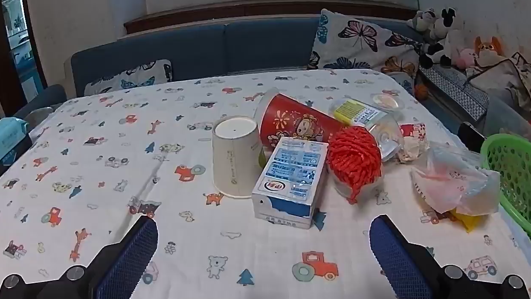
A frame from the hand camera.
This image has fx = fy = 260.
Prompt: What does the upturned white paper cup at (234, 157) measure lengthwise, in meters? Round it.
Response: 0.10

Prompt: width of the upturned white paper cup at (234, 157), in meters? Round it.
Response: 0.05

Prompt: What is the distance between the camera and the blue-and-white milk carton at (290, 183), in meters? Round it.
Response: 0.27

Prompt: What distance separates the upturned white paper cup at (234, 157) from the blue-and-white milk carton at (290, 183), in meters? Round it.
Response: 0.07

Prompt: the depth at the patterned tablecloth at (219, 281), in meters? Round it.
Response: 0.22

